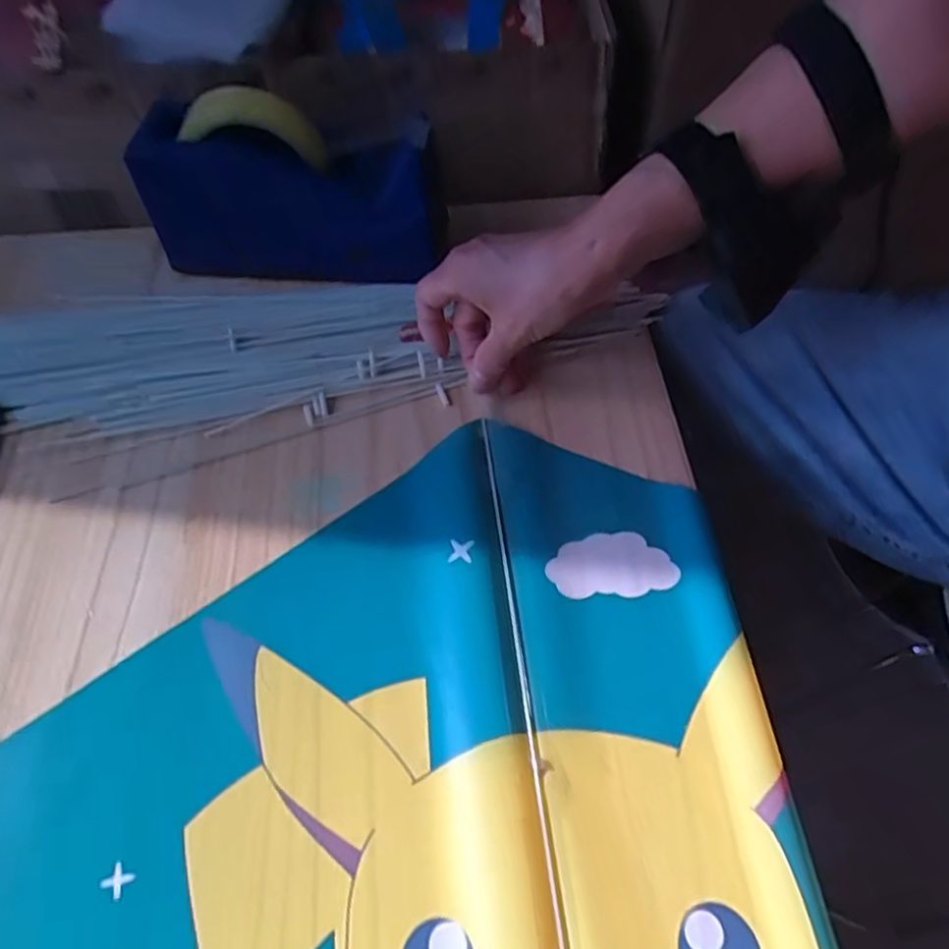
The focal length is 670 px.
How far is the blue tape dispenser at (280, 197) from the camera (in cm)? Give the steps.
Edges: (125, 165), (445, 221)
Real span ≈ 22.7 cm
Apparent span = √((445 − 125)² + (221 − 165)²) = 325 px
Distance = focal length × real span / apparent span = 670 × 22.7 / 325 = 46.8 cm
